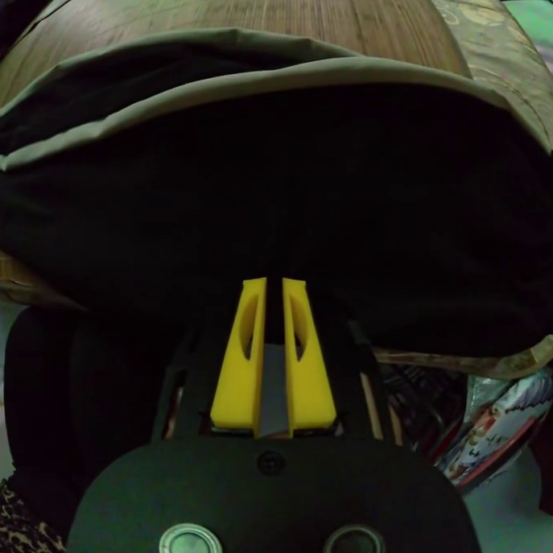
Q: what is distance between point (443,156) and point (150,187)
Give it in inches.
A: 10.6
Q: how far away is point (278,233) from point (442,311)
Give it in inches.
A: 6.7
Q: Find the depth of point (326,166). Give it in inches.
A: 6.7
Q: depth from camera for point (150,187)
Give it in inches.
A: 7.3
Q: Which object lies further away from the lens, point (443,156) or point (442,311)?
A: point (442,311)
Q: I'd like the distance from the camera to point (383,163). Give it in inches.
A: 6.5
